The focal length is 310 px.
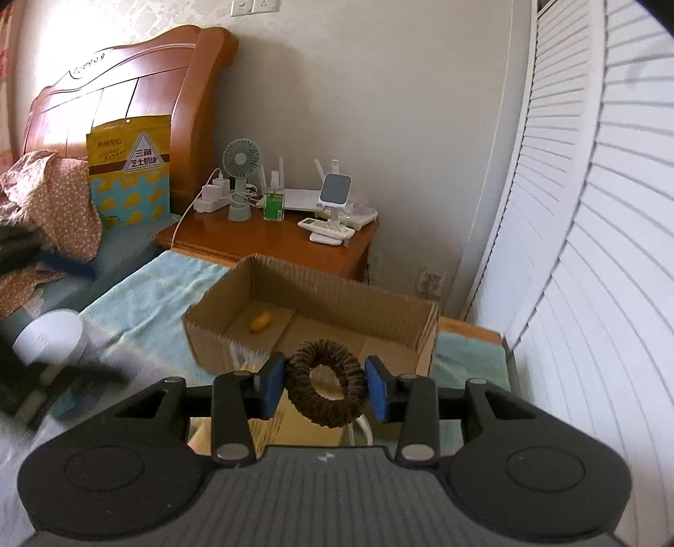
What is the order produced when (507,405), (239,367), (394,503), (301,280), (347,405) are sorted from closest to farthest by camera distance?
(394,503), (507,405), (347,405), (239,367), (301,280)

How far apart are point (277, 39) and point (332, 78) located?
0.746 feet

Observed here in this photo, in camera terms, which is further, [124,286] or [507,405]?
[124,286]

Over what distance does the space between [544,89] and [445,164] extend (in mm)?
370

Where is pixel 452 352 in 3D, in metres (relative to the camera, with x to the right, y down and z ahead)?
(0.154, 0.076, 0.355)

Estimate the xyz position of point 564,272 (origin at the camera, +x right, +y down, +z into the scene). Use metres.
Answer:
(0.276, -0.020, 0.286)

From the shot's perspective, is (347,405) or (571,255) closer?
(347,405)

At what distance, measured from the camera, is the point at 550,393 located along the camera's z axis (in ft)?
0.822

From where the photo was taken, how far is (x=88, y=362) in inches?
9.71

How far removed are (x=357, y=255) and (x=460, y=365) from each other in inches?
16.95

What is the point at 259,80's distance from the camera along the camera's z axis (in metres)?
0.799

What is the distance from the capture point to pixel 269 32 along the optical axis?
0.709 metres

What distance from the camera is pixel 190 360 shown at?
12.44 inches

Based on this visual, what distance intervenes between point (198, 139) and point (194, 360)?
28.41 inches

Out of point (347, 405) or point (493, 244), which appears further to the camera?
point (493, 244)

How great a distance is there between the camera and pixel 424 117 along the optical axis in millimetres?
728

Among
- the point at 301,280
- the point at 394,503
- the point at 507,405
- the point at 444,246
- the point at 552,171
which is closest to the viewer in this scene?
the point at 394,503

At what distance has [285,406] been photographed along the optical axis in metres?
0.214

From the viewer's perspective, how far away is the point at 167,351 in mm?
322

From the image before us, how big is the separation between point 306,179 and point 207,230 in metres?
0.360

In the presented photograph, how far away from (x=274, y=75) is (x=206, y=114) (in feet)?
0.779

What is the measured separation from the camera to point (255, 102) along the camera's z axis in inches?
33.05

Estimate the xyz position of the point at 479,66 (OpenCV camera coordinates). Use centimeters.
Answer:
(40.8, -59.4, 60.3)
